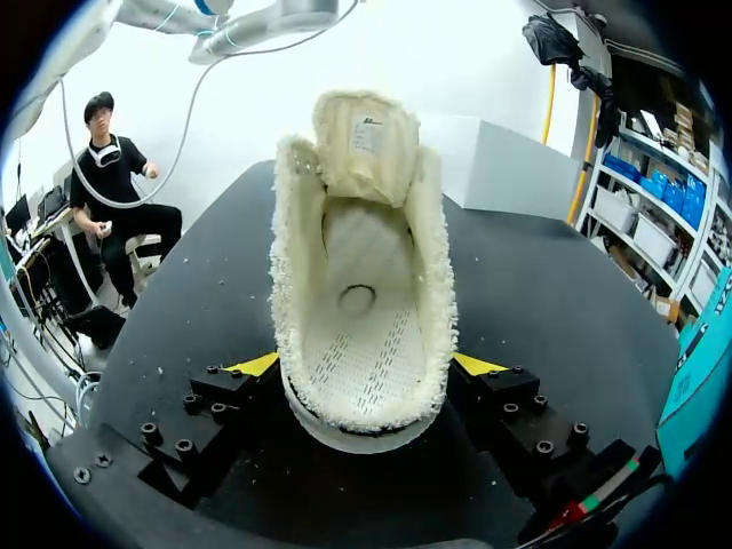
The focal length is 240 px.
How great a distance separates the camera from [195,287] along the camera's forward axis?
0.157m

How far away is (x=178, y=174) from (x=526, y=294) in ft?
6.157

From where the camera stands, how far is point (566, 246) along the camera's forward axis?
0.283m

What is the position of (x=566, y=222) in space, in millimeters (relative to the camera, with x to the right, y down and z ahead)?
(446, -110, 396)

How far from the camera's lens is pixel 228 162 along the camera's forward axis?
1.241 metres

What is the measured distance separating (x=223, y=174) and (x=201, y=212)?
13.45 inches

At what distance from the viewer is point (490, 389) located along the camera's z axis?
65mm

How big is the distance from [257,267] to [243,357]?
0.088 m

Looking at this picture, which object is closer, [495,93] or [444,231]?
[444,231]

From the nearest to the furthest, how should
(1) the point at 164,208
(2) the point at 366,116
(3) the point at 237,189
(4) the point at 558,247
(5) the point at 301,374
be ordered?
(5) the point at 301,374 → (2) the point at 366,116 → (4) the point at 558,247 → (3) the point at 237,189 → (1) the point at 164,208

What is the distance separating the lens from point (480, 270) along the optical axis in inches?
8.14

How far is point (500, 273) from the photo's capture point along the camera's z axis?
0.671ft

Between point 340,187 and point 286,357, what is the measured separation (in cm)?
11.2

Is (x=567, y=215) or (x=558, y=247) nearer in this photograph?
(x=558, y=247)

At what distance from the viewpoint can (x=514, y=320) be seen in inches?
6.11

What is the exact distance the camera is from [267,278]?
0.174 metres

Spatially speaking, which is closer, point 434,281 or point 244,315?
point 434,281

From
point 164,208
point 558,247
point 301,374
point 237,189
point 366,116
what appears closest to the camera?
point 301,374

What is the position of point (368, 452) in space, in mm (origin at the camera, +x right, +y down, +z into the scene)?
(1, 70, 75)

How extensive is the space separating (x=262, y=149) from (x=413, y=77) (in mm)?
1015

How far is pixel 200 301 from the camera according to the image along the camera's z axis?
0.481 ft

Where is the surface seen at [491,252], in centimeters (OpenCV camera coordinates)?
(13.3, -2.1, 23.6)

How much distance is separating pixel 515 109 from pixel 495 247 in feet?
5.542
